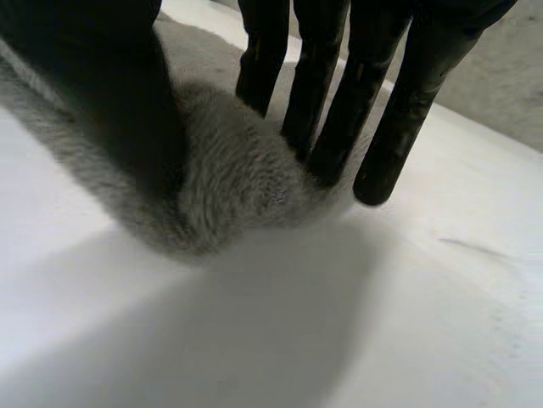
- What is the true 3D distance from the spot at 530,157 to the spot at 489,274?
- Roughly 41.4 cm
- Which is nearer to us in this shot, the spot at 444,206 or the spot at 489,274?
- The spot at 489,274
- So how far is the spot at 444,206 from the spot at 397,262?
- Roughly 8.8 cm
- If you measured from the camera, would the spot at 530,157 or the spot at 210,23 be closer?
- The spot at 530,157
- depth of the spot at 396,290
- Roughly 14.3 cm
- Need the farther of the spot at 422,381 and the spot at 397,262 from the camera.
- The spot at 397,262
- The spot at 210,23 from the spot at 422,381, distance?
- Roughly 59.0 cm
